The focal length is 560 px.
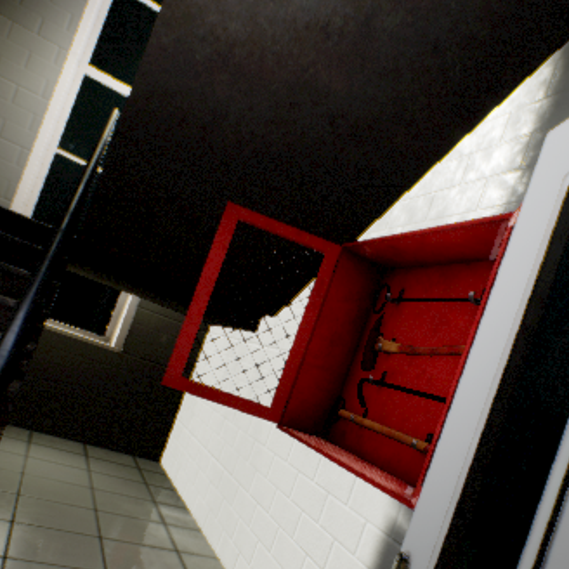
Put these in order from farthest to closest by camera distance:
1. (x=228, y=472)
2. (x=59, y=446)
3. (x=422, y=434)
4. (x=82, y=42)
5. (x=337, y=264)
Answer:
(x=82, y=42) → (x=59, y=446) → (x=228, y=472) → (x=337, y=264) → (x=422, y=434)

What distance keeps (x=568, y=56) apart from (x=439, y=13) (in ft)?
1.88

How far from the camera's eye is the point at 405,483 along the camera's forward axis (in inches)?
85.6

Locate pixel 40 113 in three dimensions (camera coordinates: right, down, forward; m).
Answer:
(-2.22, -1.50, 5.71)

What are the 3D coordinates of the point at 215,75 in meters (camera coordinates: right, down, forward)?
(-0.31, -0.95, 2.88)

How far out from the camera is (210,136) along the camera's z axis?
317 cm

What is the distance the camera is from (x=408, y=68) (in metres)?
2.71

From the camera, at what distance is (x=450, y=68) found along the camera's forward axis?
268 cm

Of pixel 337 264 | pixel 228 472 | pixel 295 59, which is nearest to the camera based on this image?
pixel 295 59

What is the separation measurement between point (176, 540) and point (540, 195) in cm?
342

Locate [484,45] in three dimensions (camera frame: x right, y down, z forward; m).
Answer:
(0.89, -1.01, 2.57)

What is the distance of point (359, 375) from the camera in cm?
289

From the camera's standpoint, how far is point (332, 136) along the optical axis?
305cm

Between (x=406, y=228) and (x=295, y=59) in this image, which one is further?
(x=406, y=228)

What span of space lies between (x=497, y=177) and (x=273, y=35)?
117 centimetres

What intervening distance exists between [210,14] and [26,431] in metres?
4.36

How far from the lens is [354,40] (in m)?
2.65

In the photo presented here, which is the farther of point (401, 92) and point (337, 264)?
point (337, 264)

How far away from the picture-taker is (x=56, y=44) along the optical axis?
228 inches

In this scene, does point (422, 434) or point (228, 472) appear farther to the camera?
point (228, 472)

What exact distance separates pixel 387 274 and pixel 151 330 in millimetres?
3543

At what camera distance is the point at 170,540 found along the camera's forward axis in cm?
367

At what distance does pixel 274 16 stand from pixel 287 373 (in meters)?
1.62
